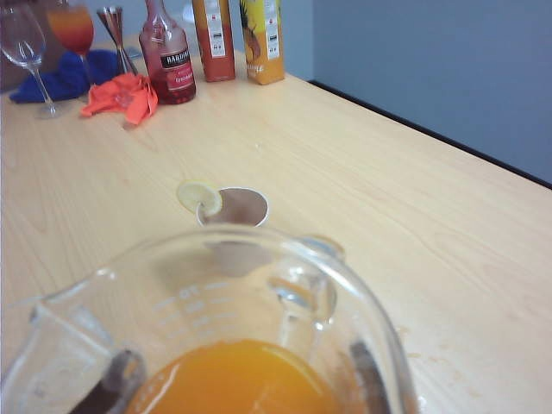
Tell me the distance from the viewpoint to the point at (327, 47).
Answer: 237.1cm
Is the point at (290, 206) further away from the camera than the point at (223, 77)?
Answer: No
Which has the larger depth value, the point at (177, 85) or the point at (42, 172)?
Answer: The point at (177, 85)
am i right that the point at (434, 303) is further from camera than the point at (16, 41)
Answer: No
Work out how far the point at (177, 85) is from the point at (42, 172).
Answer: 30.1cm
